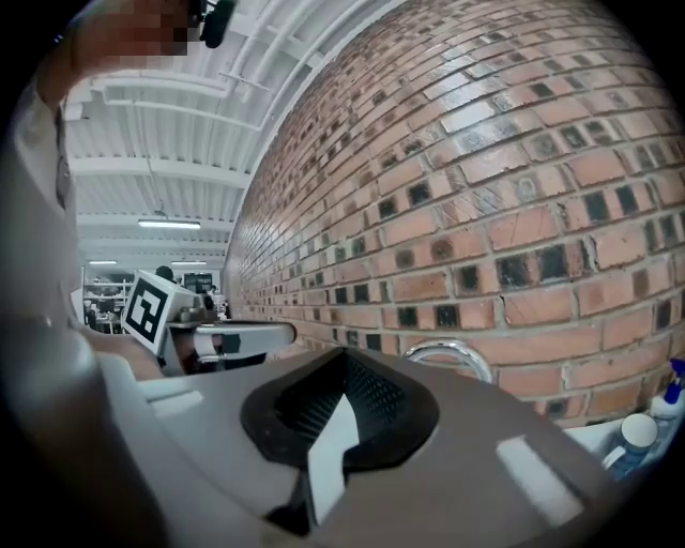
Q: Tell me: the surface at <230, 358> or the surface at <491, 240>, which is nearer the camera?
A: The surface at <230, 358> is in front.
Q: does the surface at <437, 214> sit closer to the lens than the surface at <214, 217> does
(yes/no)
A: yes
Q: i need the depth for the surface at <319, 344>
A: 0.548 m.
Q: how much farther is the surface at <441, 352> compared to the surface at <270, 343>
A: About 0.038 m.
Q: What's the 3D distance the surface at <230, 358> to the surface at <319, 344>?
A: Estimated: 0.456 m.
